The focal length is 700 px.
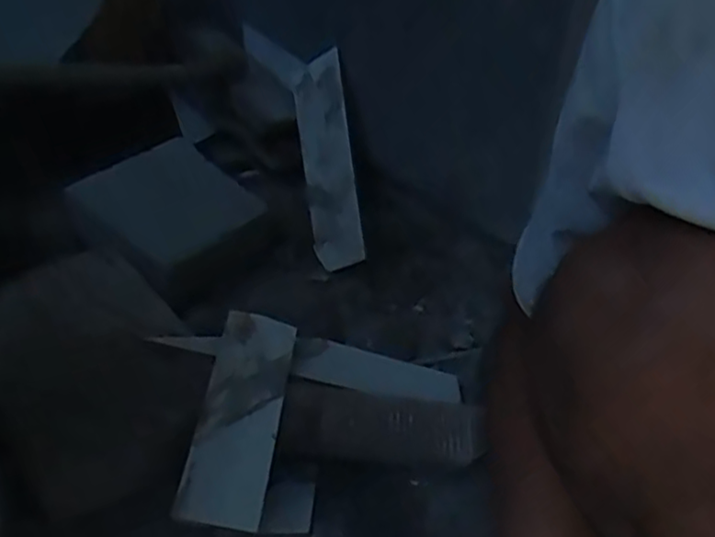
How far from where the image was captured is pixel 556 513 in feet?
1.391

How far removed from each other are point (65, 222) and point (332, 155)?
1.319 ft

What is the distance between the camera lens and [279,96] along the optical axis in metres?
1.006

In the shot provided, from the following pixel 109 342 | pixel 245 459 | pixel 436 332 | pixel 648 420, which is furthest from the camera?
pixel 436 332

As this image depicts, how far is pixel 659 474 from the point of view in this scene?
0.274 m

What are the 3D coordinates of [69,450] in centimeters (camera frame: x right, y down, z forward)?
(-25.6, 16.1, 62.6)

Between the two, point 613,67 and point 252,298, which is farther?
point 252,298

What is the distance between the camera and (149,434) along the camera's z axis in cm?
66.7

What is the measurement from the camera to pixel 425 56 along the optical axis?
2.807 ft

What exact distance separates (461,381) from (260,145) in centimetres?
44.5

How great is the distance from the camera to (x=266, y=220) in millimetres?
933

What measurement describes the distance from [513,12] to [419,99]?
16.0 centimetres

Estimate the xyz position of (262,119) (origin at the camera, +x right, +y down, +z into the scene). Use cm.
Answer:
(-13.5, -21.1, 100.1)

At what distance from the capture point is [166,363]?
2.292ft

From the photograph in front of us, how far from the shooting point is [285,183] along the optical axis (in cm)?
101.2

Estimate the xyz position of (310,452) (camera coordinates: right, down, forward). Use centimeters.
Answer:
(-4.5, 17.6, 67.3)

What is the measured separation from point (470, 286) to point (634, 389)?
630 mm

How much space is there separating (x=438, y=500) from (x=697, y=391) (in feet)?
1.530

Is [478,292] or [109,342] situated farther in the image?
[478,292]

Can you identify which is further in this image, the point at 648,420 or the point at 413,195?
the point at 413,195

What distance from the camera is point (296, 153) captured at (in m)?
1.015

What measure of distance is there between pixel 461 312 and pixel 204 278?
0.323 meters

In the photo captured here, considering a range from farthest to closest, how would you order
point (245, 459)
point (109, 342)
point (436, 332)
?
1. point (436, 332)
2. point (109, 342)
3. point (245, 459)
